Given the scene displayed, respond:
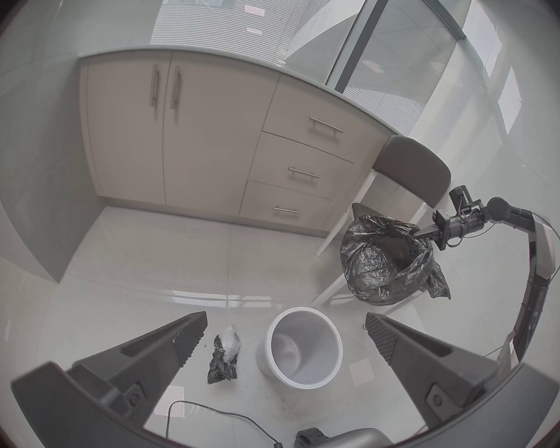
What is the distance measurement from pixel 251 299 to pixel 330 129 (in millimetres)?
778

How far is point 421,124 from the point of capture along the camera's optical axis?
1.06m

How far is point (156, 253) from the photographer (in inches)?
26.76

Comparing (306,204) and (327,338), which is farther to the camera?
(306,204)

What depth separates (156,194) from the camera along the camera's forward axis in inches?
27.83

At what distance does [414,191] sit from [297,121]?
59.3 cm

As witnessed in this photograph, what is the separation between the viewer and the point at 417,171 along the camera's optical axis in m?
0.59

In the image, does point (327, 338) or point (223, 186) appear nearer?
point (327, 338)

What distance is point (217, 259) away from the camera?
2.570ft

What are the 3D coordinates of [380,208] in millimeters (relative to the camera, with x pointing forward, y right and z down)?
(981, 626, -104)

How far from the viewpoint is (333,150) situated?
69.3 cm

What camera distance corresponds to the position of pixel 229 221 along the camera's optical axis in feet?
3.20

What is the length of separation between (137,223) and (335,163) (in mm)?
1036

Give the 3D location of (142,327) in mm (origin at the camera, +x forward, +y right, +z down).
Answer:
(447, -497, 367)

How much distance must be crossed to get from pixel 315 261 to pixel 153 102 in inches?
42.49

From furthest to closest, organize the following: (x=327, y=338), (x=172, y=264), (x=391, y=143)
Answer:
(x=172, y=264) → (x=391, y=143) → (x=327, y=338)

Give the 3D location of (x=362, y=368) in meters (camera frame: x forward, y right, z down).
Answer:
(0.590, 0.383, 0.666)

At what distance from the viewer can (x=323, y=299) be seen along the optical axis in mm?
664

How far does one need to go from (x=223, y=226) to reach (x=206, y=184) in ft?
0.96

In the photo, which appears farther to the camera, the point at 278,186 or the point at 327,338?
the point at 278,186

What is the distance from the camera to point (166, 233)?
0.77 m

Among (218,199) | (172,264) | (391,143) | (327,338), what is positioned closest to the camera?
(327,338)

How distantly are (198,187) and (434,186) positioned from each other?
1.07 metres
